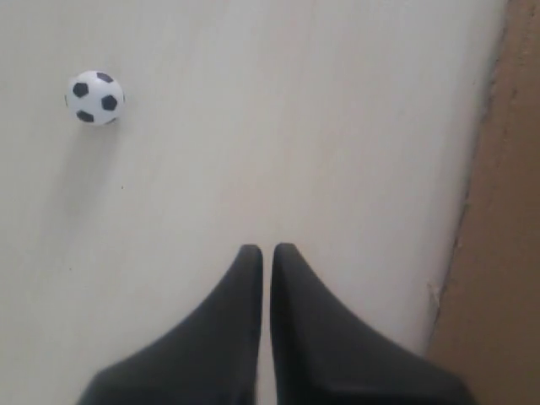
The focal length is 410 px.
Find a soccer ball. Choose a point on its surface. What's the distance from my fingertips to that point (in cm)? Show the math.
Where the fingertips would meet: pixel (274, 294), depth ≈ 12.0 cm
Soccer ball: pixel (94, 97), depth ≈ 25.4 cm
Ahead = object depth - fingertip depth = 25.4 - 12.0 = 13.4 cm
Right of the fingertips ≈ -10.7 cm
Down from the fingertips ≈ -8.4 cm
Total distance = √(ahead² + right² + down²) = √(13.4² + (-10.7)² + (-8.4)²) = 19.1 cm
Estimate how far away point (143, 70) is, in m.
0.289
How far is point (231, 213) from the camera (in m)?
0.269
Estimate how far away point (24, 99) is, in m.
0.299
